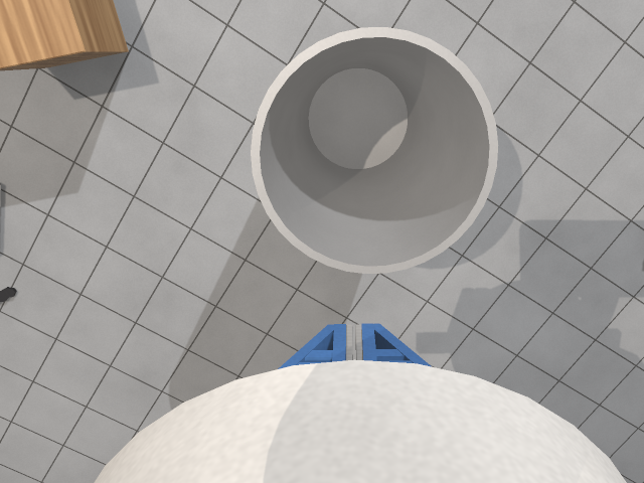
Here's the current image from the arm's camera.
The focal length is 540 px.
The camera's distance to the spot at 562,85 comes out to 28 centimetres.
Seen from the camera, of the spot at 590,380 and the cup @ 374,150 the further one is the spot at 590,380.
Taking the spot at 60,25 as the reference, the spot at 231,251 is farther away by 9 centimetres.
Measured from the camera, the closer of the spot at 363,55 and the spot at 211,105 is the spot at 363,55.
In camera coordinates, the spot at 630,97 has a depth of 28 centimetres.
